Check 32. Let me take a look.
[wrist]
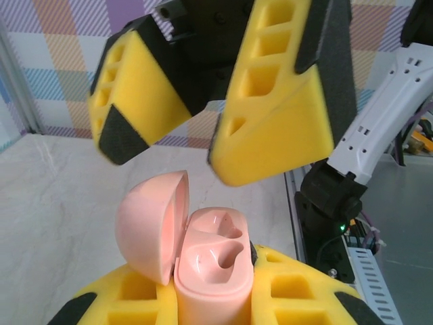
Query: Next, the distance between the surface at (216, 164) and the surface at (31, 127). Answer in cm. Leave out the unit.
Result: 90.1
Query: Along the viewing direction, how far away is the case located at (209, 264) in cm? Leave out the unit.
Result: 7.1
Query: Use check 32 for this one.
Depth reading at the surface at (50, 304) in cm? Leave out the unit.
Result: 37.6
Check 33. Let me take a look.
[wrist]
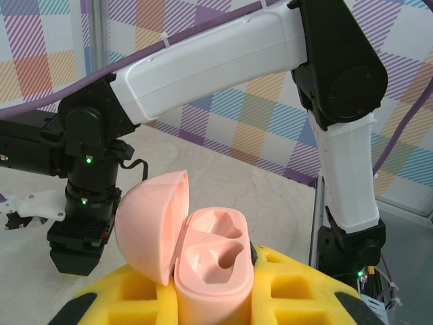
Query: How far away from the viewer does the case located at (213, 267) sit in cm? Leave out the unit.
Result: 7.0
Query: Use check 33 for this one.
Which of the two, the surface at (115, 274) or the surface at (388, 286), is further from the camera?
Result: surface at (388, 286)
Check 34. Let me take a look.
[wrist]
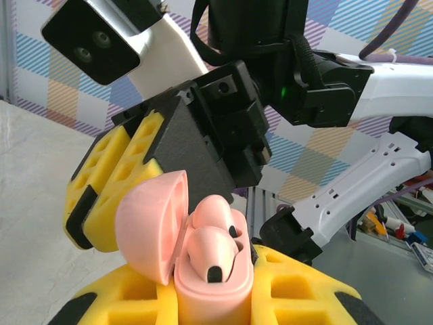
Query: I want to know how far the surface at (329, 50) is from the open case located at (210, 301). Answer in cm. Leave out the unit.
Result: 64.8
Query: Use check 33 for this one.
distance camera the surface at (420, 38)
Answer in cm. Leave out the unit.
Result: 53.7
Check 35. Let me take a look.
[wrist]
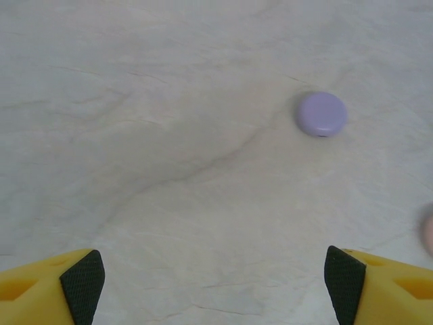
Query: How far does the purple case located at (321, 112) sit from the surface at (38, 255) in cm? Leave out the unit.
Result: 31.5
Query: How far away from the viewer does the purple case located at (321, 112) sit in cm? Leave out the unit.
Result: 27.1
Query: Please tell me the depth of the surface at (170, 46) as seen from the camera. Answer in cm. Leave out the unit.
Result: 32.9
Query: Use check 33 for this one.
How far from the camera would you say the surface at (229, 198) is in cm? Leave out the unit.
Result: 60.0
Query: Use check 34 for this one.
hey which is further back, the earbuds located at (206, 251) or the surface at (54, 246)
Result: surface at (54, 246)
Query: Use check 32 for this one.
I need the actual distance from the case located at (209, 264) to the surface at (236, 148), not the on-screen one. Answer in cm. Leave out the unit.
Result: 3.2
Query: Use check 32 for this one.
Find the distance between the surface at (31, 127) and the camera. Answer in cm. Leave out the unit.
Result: 78.7
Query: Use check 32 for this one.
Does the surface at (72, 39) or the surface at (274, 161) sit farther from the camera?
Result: surface at (72, 39)
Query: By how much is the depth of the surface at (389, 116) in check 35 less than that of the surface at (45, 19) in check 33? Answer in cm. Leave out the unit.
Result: 35.0
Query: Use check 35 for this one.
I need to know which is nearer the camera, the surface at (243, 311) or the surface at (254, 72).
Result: surface at (243, 311)
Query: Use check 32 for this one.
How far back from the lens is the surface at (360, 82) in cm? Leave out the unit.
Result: 63.4
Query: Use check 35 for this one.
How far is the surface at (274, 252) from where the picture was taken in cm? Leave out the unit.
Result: 24.6
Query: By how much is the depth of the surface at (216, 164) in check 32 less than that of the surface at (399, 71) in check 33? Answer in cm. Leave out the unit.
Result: 49.7
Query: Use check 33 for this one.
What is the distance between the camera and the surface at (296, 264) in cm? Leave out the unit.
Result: 7.3
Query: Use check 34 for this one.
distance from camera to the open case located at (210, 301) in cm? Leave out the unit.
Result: 5.7
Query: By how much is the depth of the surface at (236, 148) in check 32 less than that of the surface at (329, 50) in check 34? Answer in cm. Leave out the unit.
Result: 50.8
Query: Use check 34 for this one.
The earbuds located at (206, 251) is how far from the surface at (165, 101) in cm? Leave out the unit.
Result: 8.6
